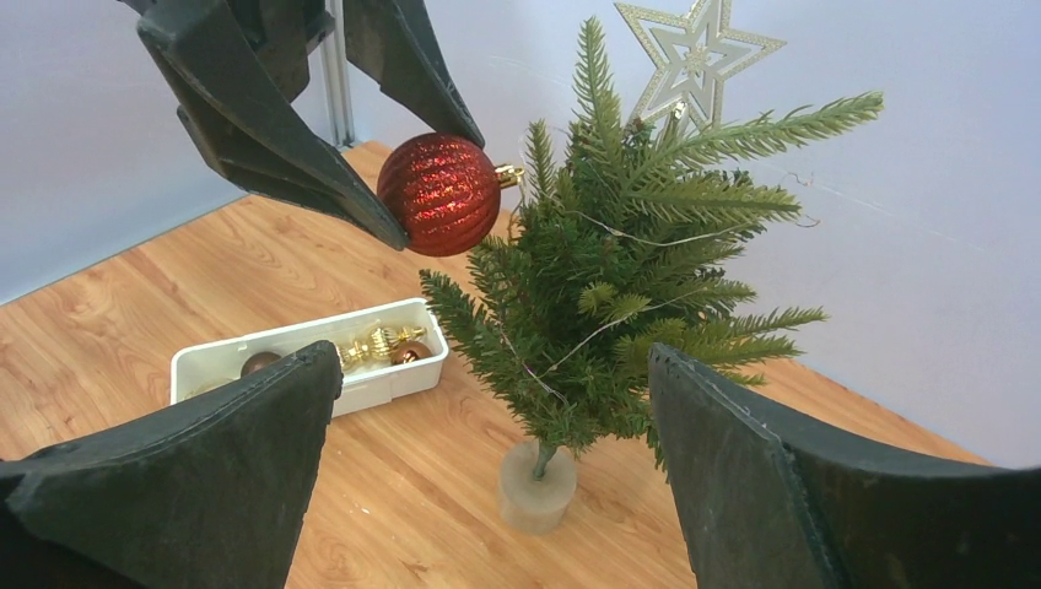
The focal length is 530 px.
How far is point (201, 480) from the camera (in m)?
0.085
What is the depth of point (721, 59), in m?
0.246
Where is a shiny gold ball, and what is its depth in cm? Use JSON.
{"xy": [410, 350], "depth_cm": 59.4}
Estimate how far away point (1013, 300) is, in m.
0.526
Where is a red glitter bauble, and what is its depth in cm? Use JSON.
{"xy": [438, 189], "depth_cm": 22.7}
